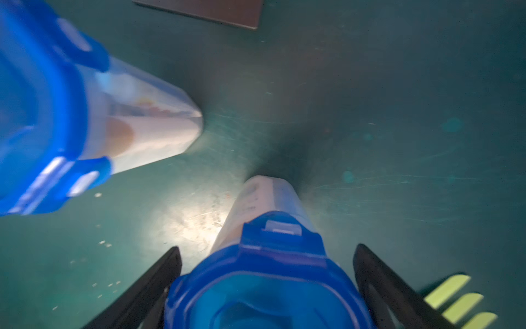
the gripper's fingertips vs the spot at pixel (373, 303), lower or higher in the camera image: higher
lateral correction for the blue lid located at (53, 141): left
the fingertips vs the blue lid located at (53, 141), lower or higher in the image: lower
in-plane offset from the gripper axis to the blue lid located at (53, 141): left: 85 millimetres, up: 59 millimetres
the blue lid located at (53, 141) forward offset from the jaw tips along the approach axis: 5 millimetres
